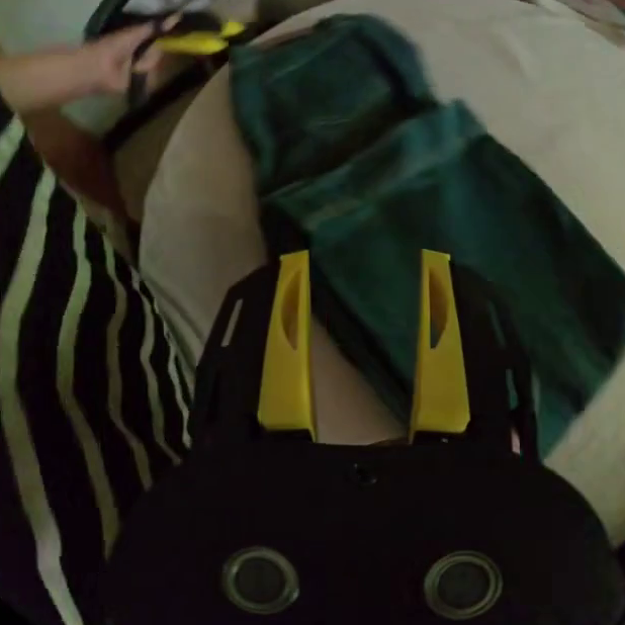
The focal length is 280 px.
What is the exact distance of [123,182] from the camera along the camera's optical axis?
54.83 inches

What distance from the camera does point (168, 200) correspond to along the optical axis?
34.5 centimetres

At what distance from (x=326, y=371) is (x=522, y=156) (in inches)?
12.73

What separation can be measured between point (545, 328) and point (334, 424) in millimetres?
213

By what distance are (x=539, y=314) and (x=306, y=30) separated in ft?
1.843

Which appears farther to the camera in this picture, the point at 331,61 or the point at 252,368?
the point at 331,61

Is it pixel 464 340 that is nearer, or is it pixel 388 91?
pixel 464 340

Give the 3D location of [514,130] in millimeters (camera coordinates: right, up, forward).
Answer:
(243, 214, 236)

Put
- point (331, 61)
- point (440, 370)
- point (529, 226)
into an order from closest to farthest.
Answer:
1. point (440, 370)
2. point (529, 226)
3. point (331, 61)

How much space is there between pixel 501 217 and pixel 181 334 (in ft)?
1.181

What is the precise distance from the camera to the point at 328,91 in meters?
0.292

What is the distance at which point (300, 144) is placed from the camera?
29.6cm

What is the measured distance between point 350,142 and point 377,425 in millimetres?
297

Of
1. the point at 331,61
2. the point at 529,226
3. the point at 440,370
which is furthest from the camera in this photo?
the point at 331,61

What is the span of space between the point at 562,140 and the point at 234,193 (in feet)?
1.414

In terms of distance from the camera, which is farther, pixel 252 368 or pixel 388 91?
pixel 388 91

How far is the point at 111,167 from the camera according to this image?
4.780ft

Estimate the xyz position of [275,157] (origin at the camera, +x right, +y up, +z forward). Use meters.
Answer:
(-0.049, 0.180, 0.303)

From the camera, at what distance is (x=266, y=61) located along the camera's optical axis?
325mm

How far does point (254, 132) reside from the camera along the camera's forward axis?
31.3 centimetres

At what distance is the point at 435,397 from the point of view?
2.60 inches

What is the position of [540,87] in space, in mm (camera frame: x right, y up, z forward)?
(324, 315, 230)

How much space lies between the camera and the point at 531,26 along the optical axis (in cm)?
23.7
